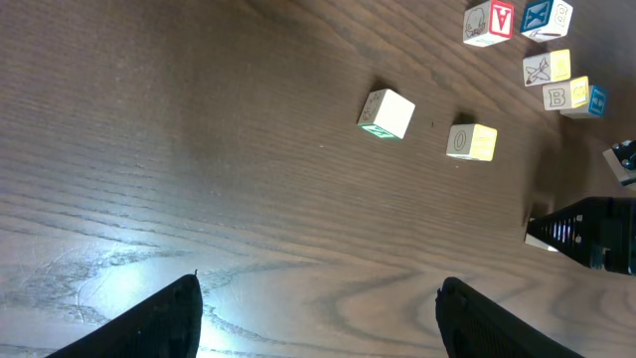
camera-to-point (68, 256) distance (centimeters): 20.8
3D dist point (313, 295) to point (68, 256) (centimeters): 18.1
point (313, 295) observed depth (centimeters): 28.0
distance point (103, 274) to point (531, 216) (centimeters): 43.1
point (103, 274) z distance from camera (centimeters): 21.7
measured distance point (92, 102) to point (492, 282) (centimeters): 41.5
